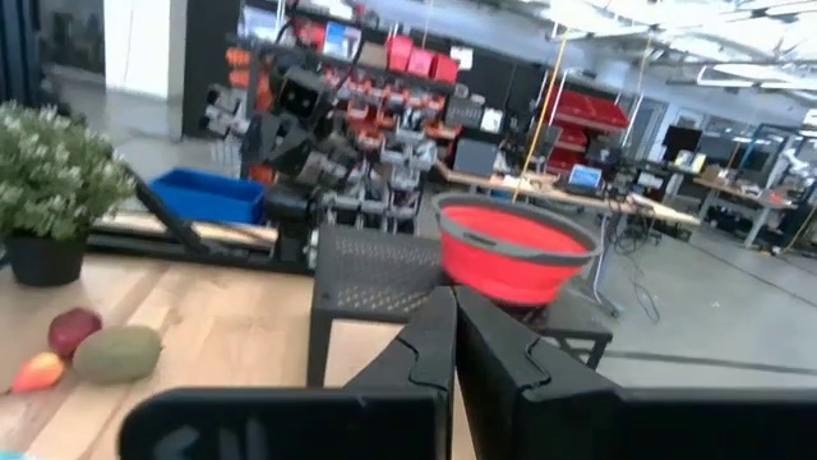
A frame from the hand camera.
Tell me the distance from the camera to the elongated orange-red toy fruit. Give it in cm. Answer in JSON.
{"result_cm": 38.1}
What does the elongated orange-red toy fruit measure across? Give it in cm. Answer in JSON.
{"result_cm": 2.9}
